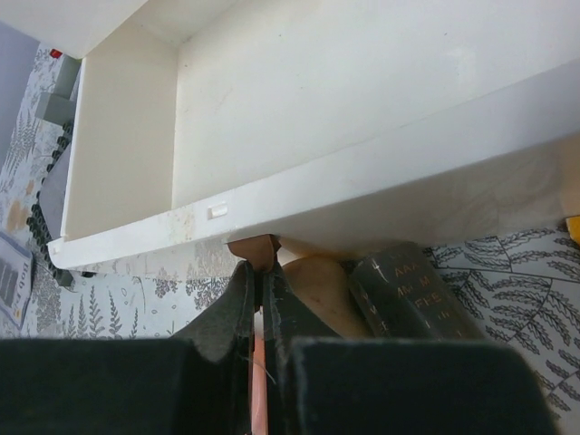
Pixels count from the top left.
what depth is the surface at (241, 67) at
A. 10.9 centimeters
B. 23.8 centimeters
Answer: B
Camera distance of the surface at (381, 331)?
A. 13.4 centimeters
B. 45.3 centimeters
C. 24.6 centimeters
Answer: A
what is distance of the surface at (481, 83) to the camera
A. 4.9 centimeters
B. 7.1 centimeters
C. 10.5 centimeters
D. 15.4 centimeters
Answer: D
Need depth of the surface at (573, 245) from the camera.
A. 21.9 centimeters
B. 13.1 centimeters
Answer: B
